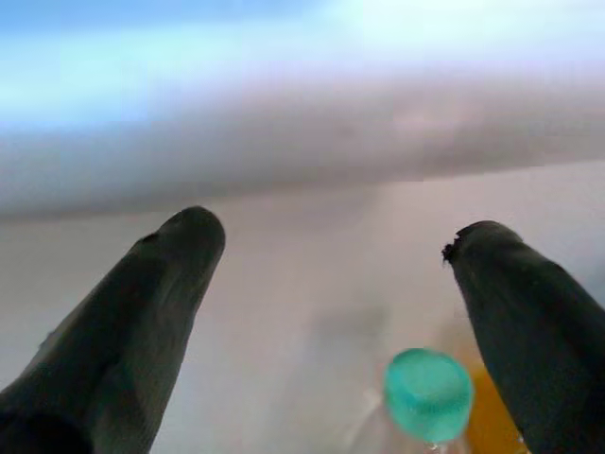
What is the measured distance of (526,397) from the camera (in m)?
0.068

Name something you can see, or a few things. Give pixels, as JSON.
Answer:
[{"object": "orange drink bottle", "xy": [492, 416]}]

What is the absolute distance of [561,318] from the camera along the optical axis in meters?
0.062

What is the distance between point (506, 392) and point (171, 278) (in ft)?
0.228

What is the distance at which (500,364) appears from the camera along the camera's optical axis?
75 mm

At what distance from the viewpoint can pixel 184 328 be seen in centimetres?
7.5

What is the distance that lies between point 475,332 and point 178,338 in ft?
0.215

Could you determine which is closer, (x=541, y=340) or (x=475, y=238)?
(x=541, y=340)

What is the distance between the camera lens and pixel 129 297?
63 mm

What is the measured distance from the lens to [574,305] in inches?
2.48

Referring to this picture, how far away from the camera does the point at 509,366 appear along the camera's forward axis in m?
0.072

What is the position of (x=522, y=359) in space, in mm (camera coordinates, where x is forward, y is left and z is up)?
(68, -40, -25)

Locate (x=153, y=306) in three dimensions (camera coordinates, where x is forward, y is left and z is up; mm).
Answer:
(64, 25, -14)

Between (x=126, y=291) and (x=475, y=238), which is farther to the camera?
(x=475, y=238)

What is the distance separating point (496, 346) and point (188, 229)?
70mm

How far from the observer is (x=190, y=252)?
80 millimetres

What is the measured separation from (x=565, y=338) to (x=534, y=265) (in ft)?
0.055
